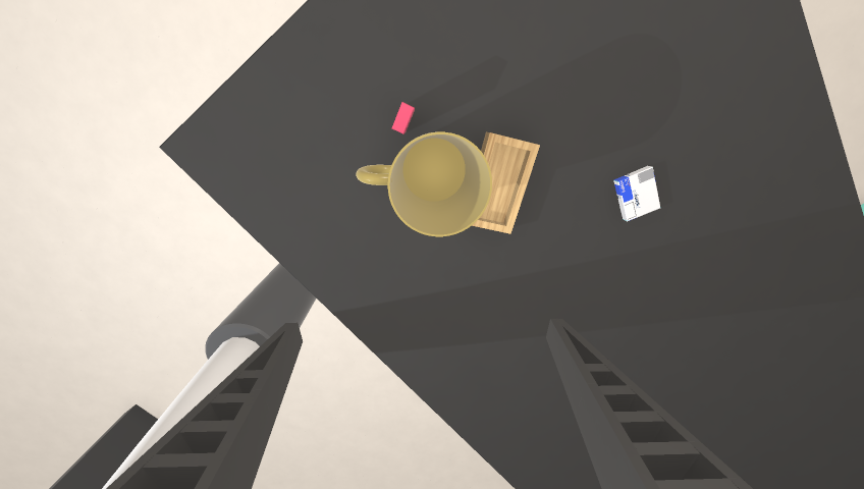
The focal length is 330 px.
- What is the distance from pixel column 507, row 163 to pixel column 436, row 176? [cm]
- about 7.8 centimeters
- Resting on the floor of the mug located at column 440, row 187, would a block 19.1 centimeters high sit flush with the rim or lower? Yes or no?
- no
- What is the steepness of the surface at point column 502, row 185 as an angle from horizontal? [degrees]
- about 0 degrees
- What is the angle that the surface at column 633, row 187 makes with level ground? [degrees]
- about 0 degrees
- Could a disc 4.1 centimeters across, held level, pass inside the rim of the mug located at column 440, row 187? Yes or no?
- yes
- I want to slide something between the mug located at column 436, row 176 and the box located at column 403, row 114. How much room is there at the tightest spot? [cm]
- about 0.8 centimeters
